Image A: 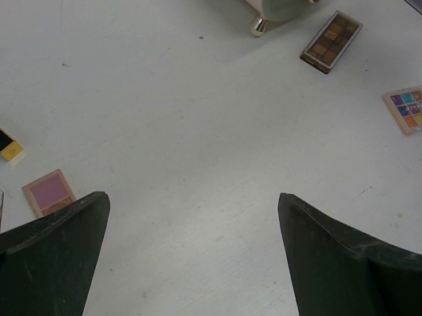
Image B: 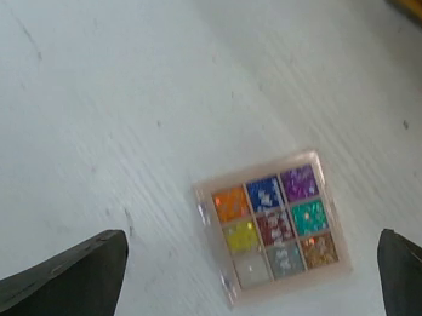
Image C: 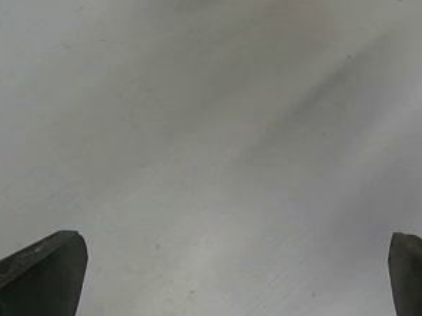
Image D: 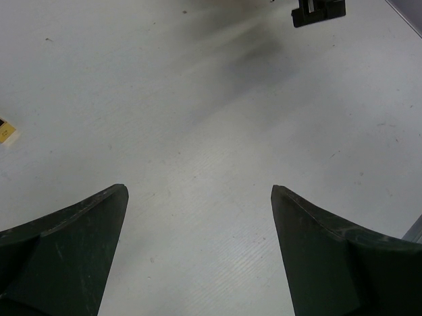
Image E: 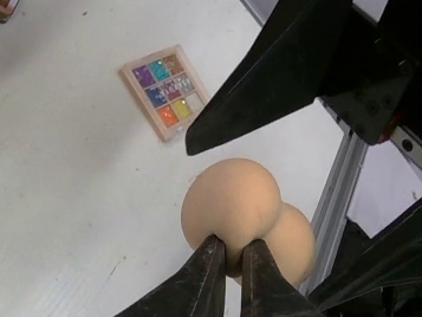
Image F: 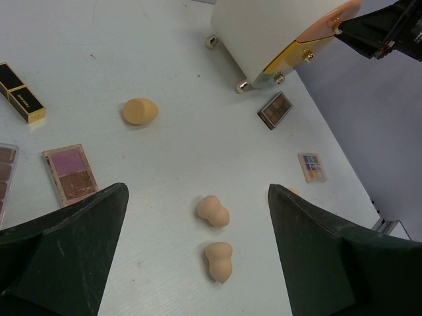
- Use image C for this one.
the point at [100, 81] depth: 0.426 metres
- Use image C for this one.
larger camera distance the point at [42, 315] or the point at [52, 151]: the point at [52, 151]
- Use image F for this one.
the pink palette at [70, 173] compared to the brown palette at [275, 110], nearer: the pink palette
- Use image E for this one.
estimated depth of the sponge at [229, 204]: 0.138 metres
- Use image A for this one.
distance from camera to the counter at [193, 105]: 0.437 metres
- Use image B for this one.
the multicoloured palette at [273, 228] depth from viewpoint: 0.258 metres
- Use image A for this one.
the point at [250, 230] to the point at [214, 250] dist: 0.049 metres
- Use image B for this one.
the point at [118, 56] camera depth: 0.266 metres
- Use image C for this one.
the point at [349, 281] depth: 0.381 metres
